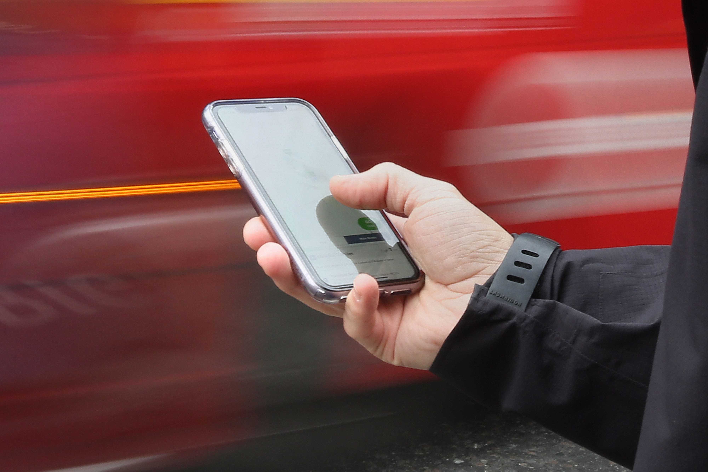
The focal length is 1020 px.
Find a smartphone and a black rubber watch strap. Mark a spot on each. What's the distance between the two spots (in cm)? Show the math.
Smartphone: at (304, 196), depth ≈ 59.6 cm
Black rubber watch strap: at (521, 269), depth ≈ 53.4 cm
Offset in the image plane ≈ 12.3 cm
Depth offset = 59.6 - 53.4 = 6.2 cm
Total distance = √(offset in the image plane² + depth offset²) = √(12.3² + 6.2²) = 13.8 cm
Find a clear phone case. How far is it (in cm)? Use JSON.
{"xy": [274, 215], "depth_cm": 57.8}
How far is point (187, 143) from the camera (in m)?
0.63
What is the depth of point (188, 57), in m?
0.63
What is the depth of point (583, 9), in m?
0.72
